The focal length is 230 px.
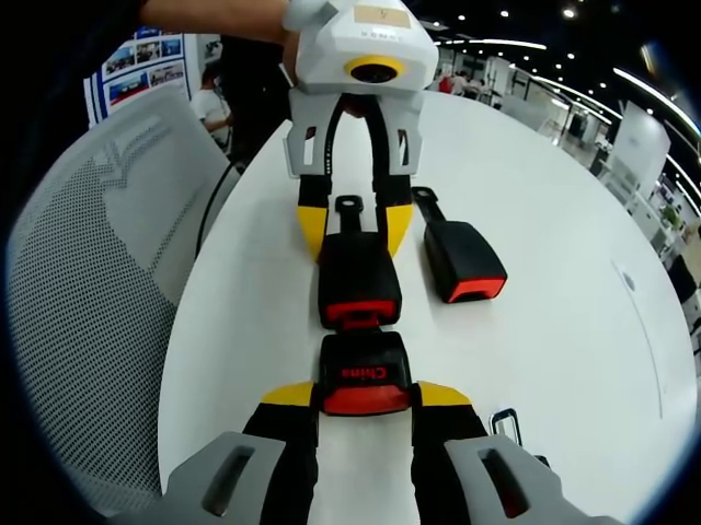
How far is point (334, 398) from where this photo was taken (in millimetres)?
99

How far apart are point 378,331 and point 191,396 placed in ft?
0.458

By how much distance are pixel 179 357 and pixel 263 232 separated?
140mm

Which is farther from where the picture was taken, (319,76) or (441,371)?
(441,371)

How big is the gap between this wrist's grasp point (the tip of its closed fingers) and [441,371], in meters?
0.051

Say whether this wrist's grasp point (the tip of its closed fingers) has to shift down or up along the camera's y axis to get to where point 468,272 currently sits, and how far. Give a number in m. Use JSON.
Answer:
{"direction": "up", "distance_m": 0.060}

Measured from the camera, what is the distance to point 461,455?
0.046 m

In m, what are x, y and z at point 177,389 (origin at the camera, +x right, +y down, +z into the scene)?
(-0.131, 0.086, 0.114)

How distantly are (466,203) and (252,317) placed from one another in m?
0.256

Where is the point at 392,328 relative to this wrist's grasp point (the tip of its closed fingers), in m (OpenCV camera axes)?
(0.019, -0.022, 0.029)

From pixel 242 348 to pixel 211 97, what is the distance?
176.6cm

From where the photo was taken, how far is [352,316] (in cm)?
13.7

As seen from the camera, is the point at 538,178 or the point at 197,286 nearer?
the point at 197,286

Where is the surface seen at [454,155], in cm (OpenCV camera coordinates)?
(16.7, -20.2, 34.7)

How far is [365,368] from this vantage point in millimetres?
108

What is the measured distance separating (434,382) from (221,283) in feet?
0.592

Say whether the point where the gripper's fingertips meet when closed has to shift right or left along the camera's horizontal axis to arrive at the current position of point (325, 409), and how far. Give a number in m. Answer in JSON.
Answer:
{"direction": "left", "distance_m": 0.020}

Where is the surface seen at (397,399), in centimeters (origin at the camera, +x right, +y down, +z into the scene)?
(1.9, 6.3, 10.0)

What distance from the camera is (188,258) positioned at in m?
0.220

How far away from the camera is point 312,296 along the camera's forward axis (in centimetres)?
16.9

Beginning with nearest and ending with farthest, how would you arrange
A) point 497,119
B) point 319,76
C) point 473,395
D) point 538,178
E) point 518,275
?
1. point 319,76
2. point 473,395
3. point 518,275
4. point 538,178
5. point 497,119

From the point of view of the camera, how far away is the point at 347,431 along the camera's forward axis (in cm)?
11.2

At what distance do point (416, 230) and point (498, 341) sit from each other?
0.415ft

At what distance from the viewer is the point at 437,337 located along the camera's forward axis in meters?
0.150

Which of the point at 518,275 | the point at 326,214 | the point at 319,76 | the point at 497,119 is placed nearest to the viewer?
the point at 319,76

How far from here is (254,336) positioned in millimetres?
147

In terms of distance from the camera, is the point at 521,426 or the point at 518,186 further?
the point at 518,186
